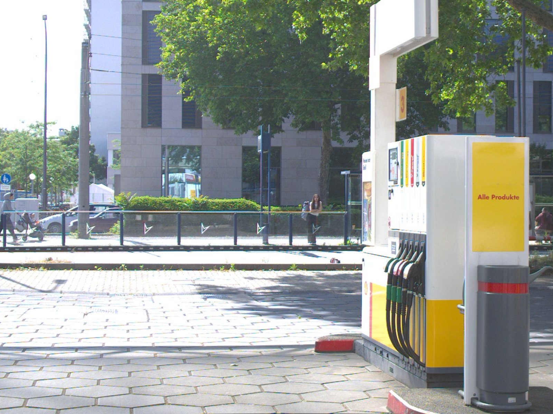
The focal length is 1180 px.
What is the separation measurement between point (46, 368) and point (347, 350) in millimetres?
2868

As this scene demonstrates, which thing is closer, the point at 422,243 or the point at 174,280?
the point at 422,243

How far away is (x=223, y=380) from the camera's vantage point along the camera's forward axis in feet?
32.4

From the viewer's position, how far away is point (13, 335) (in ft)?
42.3

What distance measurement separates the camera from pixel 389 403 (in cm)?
867

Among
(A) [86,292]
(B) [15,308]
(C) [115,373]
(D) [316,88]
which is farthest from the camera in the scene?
(D) [316,88]

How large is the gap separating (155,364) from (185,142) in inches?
2501

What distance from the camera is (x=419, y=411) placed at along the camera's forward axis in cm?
765

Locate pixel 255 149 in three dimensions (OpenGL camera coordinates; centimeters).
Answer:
(-129, 363, -7464)

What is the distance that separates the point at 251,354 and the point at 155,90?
63.4 m

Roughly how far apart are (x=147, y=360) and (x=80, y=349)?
1092mm

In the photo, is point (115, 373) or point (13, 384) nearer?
point (13, 384)

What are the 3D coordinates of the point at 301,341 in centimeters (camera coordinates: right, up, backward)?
(27, -144, -1277)

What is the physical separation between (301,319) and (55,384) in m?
6.04

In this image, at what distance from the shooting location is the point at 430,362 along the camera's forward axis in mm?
8616

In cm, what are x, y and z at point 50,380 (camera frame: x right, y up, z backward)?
(-184, -141, -969)

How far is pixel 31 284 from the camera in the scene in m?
20.1

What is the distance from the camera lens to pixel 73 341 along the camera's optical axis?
1239 centimetres

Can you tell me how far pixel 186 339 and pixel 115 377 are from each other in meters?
2.90

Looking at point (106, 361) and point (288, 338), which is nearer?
point (106, 361)

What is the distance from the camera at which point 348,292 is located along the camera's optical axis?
65.6ft

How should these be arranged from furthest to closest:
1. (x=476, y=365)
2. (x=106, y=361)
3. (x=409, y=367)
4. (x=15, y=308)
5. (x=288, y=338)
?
(x=15, y=308) → (x=288, y=338) → (x=106, y=361) → (x=409, y=367) → (x=476, y=365)

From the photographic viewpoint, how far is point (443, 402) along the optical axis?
8.05 metres
